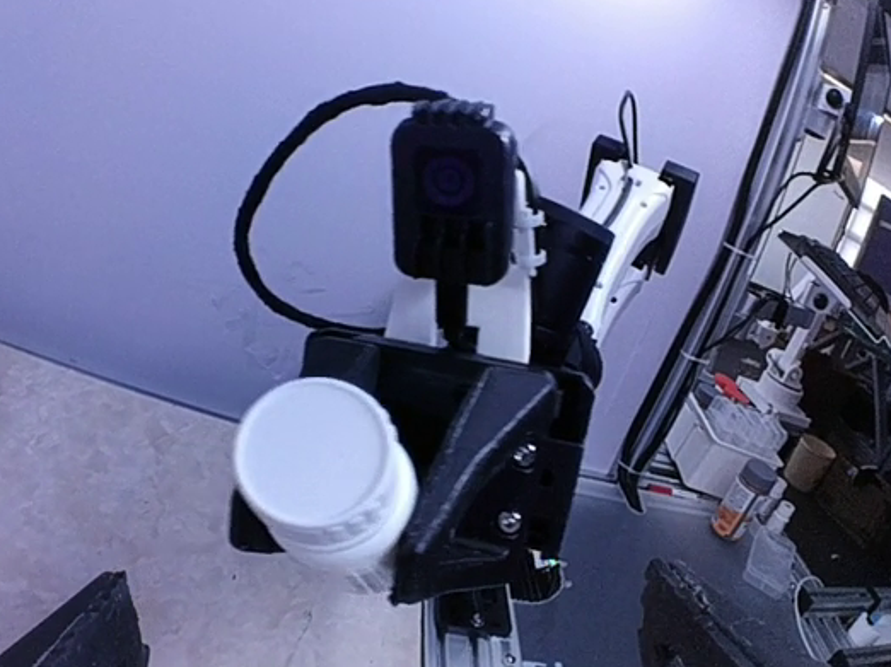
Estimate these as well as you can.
**Pulled directly away from the camera, would the white round cap at pixel (318, 446) lead the way ahead of the white bottle at pixel (768, 572)? Format: JSON**
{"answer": "no"}

**Of the white round cap at pixel (318, 446) or the white bottle at pixel (768, 572), which one would someone be wrong to call the one on the left in this photo? Format: JSON**
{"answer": "the white bottle"}

**If the image were displayed upside down on a monitor, which of the white round cap at pixel (318, 446) or the white bottle at pixel (768, 572) would a viewer see further down the screen? Format: JSON**
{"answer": "the white round cap"}

**Would the test x > width / 2 evaluate to true for the white bottle at pixel (768, 572)? Format: JSON**
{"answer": "yes"}

**In a NumPy image array indexed as img[row, col] with row 0 at the top, is the row index of the white bottle at pixel (768, 572) larger than that of the white round cap at pixel (318, 446)? Format: JSON**
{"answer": "yes"}

